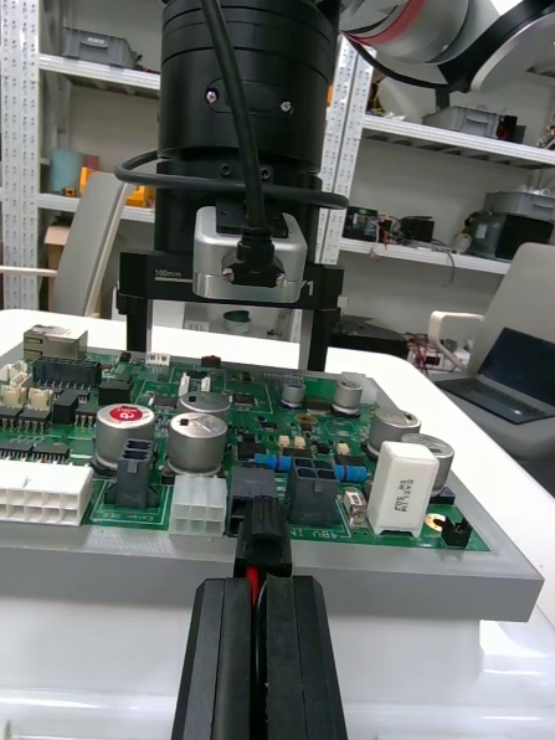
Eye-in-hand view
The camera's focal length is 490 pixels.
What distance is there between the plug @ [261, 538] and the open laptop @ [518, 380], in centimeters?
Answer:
About 173.3 centimeters apart.
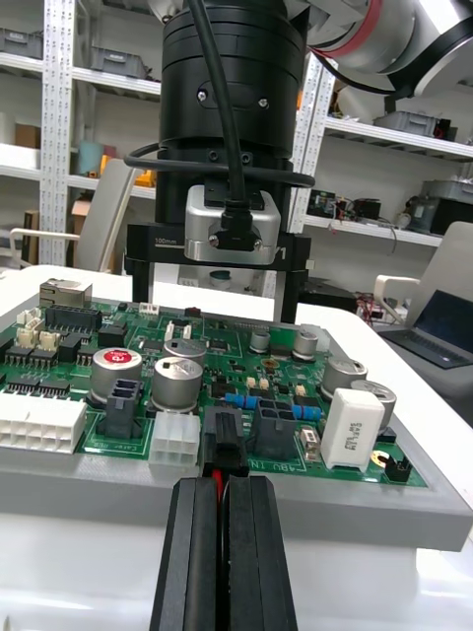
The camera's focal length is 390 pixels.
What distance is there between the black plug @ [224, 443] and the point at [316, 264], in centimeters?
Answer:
About 293.7 centimeters apart.
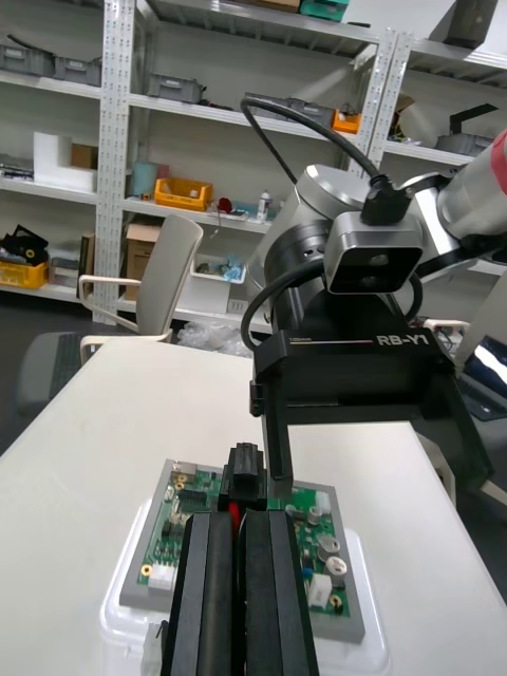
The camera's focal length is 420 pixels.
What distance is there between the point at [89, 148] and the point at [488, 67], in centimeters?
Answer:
About 243.3 centimeters apart.
